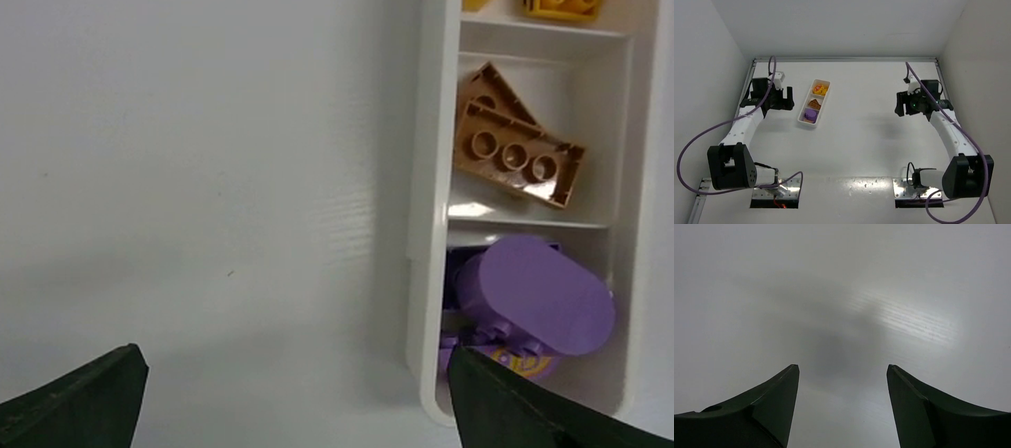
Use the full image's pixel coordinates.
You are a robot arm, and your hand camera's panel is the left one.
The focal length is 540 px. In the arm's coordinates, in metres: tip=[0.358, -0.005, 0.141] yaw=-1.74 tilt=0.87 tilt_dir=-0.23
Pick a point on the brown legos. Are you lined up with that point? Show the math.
Brown legos: pixel (510, 146)
Going straight down, the gripper lands at: (286, 326)
Error right in the picture ≈ 0.108 m
Error up in the picture ≈ 0.087 m
Picture right, in the arm's axes = (cos(yaw), sin(yaw)) = (cos(-1.74), sin(-1.74)) = (-0.168, -0.986)
Picture up, in the arm's axes = (-sin(yaw), cos(yaw)) = (0.986, -0.168)
Move = error right · picture right + error up · picture up = 0.108 · (-0.168, -0.986) + 0.087 · (0.986, -0.168) = (0.068, -0.121) m
Target = tip + move = (0.358, -0.005) + (0.068, -0.121) = (0.426, -0.126) m
Length of the move = √(0.068² + (-0.121)²) = 0.139 m
Lined up (within 0.02 m)? 0.139 ≥ 0.02, so no
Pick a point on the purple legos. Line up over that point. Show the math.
Purple legos: pixel (532, 295)
Going straight down, the gripper lands at: (286, 326)
Error right in the picture ≈ 0.102 m
Error up in the picture ≈ 0.015 m
Picture right, in the arm's axes = (cos(yaw), sin(yaw)) = (cos(-1.74), sin(-1.74)) = (-0.168, -0.986)
Picture up, in the arm's axes = (-sin(yaw), cos(yaw)) = (0.986, -0.168)
Move = error right · picture right + error up · picture up = 0.102 · (-0.168, -0.986) + 0.015 · (0.986, -0.168) = (-0.002, -0.103) m
Target = tip + move = (0.358, -0.005) + (-0.002, -0.103) = (0.356, -0.108) m
Length of the move = √((-0.002)² + (-0.103)²) = 0.103 m
Already lined up (within 0.02 m)? 0.103 ≥ 0.02, so no
